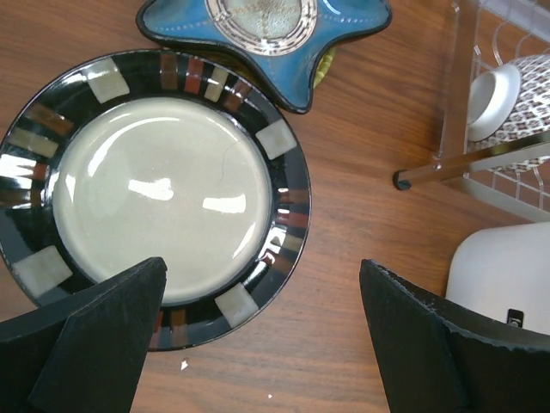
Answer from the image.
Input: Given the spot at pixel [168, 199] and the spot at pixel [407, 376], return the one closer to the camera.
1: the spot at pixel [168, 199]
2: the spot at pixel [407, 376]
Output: 2: the spot at pixel [407, 376]
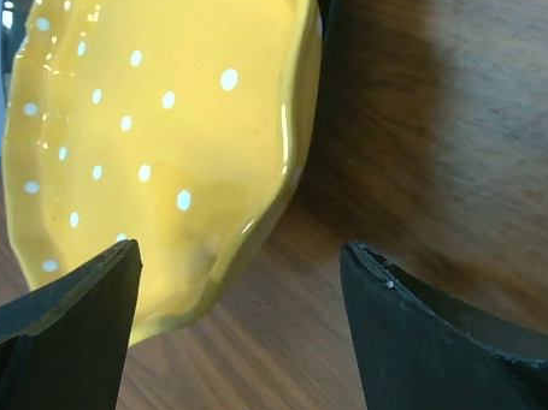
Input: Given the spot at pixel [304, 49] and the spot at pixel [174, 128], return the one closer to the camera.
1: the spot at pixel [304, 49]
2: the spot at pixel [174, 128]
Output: 1: the spot at pixel [304, 49]
